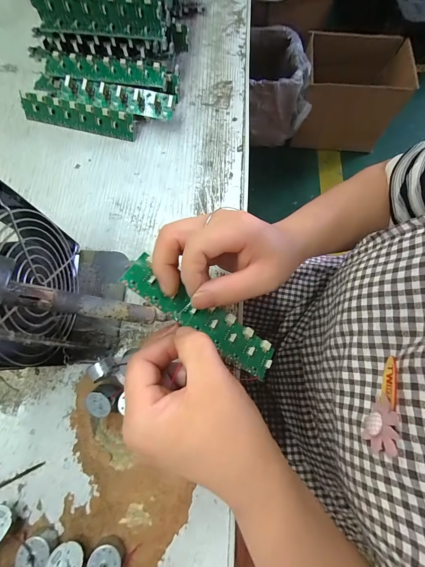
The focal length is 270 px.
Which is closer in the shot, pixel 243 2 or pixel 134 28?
pixel 134 28

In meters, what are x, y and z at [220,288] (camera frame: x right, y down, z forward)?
(0.007, 0.003, 0.193)

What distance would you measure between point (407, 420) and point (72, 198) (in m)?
0.365

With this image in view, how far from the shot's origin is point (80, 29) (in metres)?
0.306

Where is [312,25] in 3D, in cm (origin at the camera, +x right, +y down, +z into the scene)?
(48.6, -125.0, 120.5)

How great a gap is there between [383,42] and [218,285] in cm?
128.6

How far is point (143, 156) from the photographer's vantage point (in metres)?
0.325

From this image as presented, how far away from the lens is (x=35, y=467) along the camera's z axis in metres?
0.241

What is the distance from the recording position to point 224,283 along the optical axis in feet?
0.637

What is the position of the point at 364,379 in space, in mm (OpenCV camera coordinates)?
(124, 77, 213)

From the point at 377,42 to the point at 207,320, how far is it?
1.300 m

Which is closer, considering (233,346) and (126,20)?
(233,346)

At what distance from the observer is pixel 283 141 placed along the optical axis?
1059 mm

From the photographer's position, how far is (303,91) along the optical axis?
0.884m

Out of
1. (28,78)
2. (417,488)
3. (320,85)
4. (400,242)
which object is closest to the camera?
(417,488)

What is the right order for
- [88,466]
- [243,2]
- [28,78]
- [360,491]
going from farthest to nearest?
[243,2] → [28,78] → [88,466] → [360,491]

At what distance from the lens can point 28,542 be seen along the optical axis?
0.218 m

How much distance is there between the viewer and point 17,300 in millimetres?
139

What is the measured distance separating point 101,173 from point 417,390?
0.360m

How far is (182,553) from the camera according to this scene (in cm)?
22.3

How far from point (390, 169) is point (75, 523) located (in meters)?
0.448

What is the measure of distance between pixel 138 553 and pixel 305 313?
309 mm

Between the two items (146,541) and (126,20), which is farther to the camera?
(126,20)
